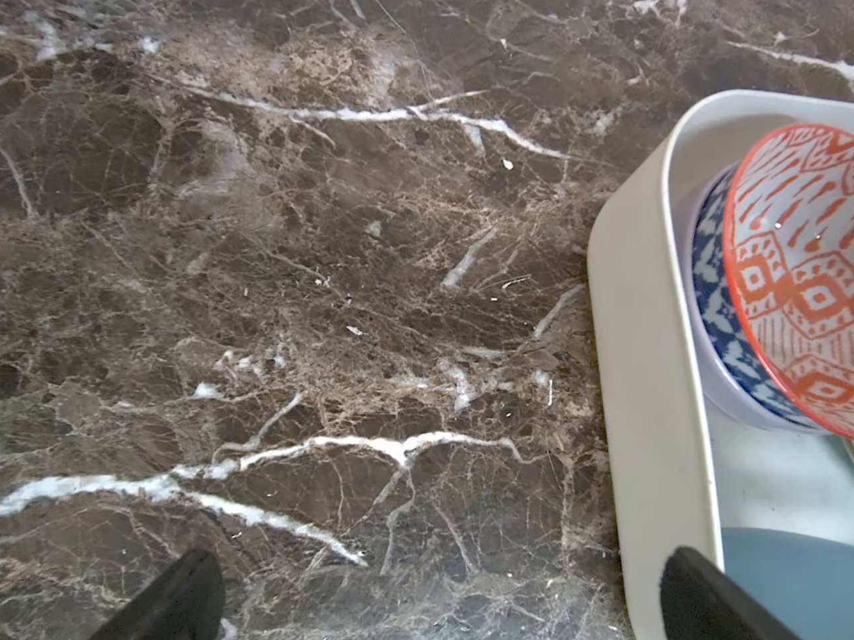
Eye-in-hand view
- L/R of the plastic bin @ (642, 373) w.r.t. gripper: right
- TCP to the plastic bin @ (642, 373) along tool axis: 97 millimeters
